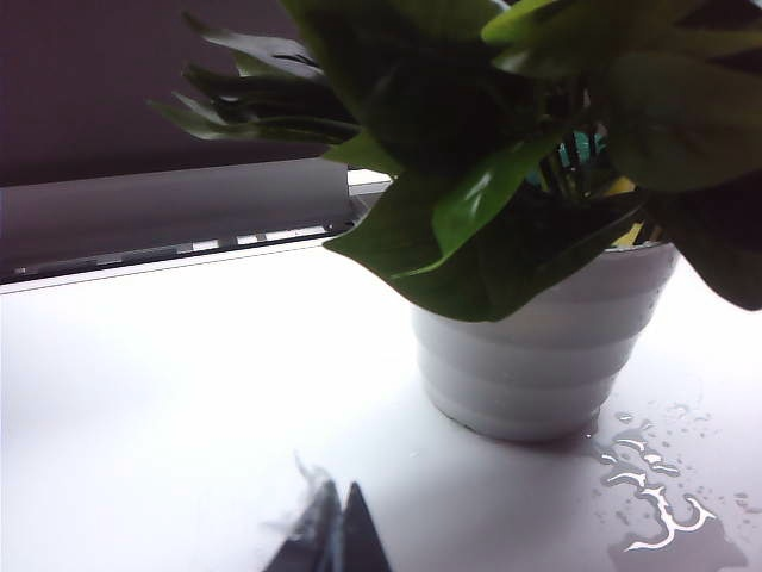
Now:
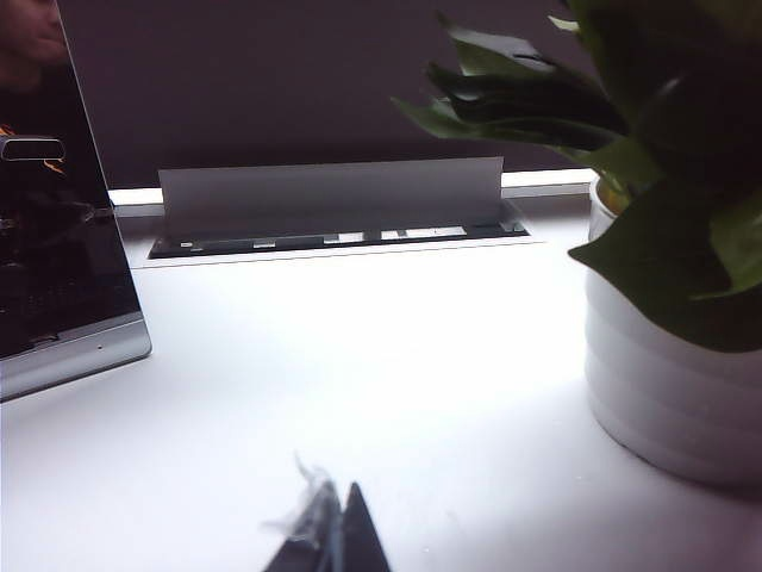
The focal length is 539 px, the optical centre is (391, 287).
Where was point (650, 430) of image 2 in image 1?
[468, 400]
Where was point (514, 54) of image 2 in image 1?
[274, 55]
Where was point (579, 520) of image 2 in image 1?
[408, 494]
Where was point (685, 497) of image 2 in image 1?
[503, 457]
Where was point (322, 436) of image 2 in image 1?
[152, 456]
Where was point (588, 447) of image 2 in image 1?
[420, 424]
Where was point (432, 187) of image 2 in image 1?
[279, 189]
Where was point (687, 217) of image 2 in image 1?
[430, 203]
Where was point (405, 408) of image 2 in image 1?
[244, 414]
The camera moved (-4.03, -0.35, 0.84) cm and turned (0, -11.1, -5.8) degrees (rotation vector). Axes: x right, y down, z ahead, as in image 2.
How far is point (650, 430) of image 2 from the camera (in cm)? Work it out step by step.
Match in image 1: (468, 400)
Lens distortion: small
Corrected for the turn = (468, 400) rotated by (0, 11.1, 5.8) degrees = (566, 418)
Shift in x = 566 - 650 = -84 px
Pixels from centre = 566 - 391 = 175 px
Depth = (focal length * move right - pixels from centre * move ahead) / shift = (539 * (-4.03) - 175 * 0.84) / (-84) = (-2172.17 - 147) / (-84) = -2319.17 / (-84) = 27.6 cm
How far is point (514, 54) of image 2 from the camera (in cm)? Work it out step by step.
Match in image 1: (274, 55)
Lens distortion: small
Corrected for the turn = (274, 55) rotated by (0, 11.1, 5.8) degrees = (403, 54)
Shift in x = 403 - 514 = -111 px
Pixels from centre = 403 - 391 = 12 px
Depth = (focal length * move right - pixels from centre * move ahead) / shift = (539 * (-4.03) - 12 * 0.84) / (-111) = (-2172.17 - 10.08) / (-111) = -2182.25 / (-111) = 19.7 cm
